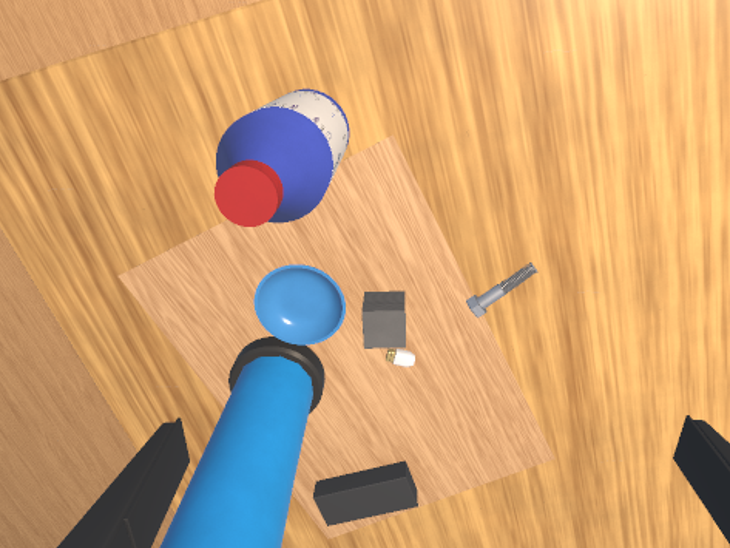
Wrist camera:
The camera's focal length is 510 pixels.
how far ahead of the gripper tips is the cube near (383, 320) along its axis
1) 50.6 cm 2) 29.2 cm 3) 16.8 cm 4) 9.7 cm
2
Tell me the distance from the viewpoint to the plug near (400, 357).
1) 102.5 cm 2) 47.9 cm
2
Camera distance of the bowl near (300, 304)?
1) 25.1 cm 2) 46.5 cm
2
Quick one: fingertip distance to the bottle near (280, 159)?
1) 18.9 cm 2) 33.5 cm
1
How far must the arm move sideways so the gripper is aligned with the bowl near (300, 304)?
1) left: 9.0 cm 2) right: 9.0 cm
1
from the fingertips, is the bolt near (499, 290) under 20 cm away
1) No 2) Yes
1
